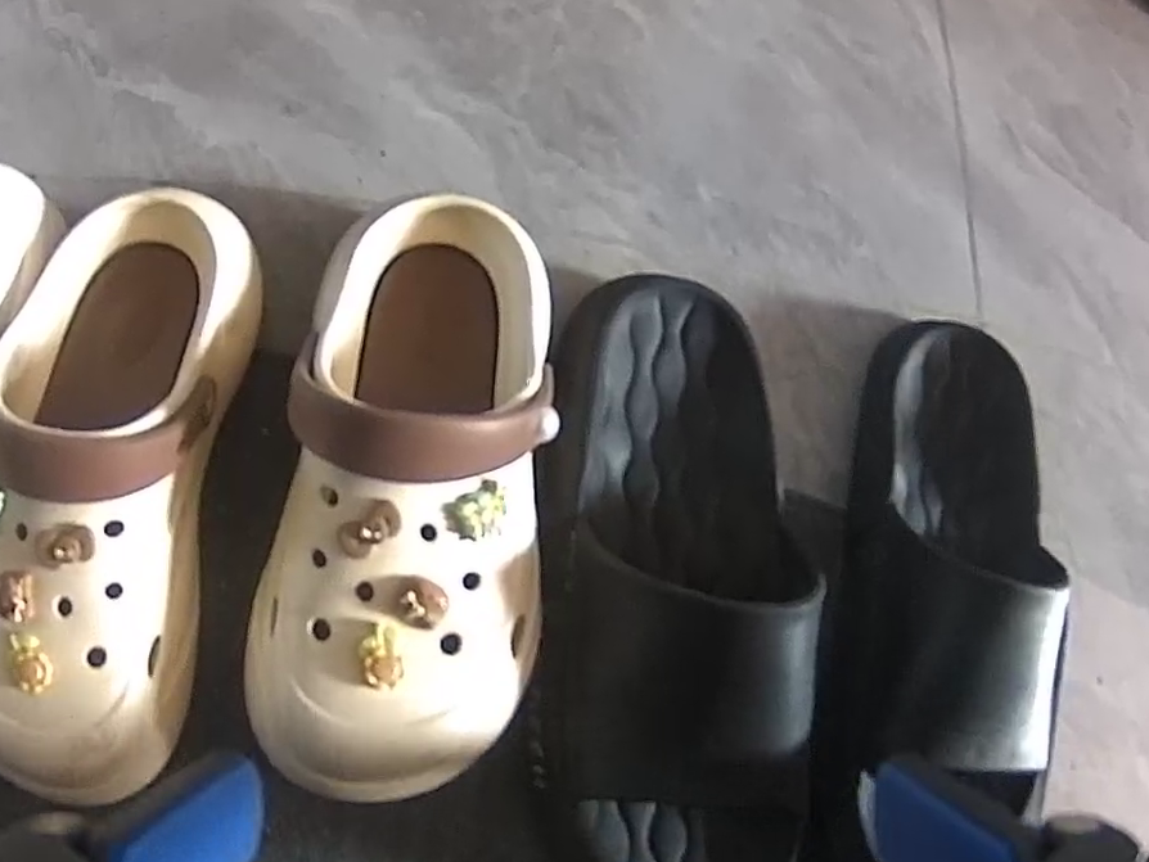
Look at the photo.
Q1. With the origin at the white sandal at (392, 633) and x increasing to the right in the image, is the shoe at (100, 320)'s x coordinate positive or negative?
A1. negative

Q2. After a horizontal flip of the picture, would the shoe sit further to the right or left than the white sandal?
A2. right

